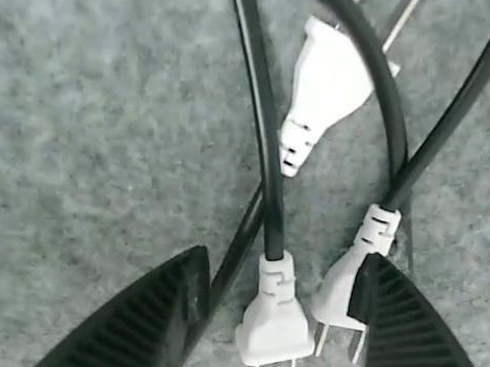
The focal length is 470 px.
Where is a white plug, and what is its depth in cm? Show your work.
Position in the image: (274, 333)
Edges: (241, 323), (300, 307)
Size in the image = sqrt((300 - 241)^2 + (323 - 307)^2) = 61 px
True size ≈ 2.2 cm
Depth = focal length * true size / size in the image = 470 * 2.2 / 61 = 17.0 cm
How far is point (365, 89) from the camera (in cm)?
13.4
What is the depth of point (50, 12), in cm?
11.5
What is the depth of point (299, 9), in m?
0.125
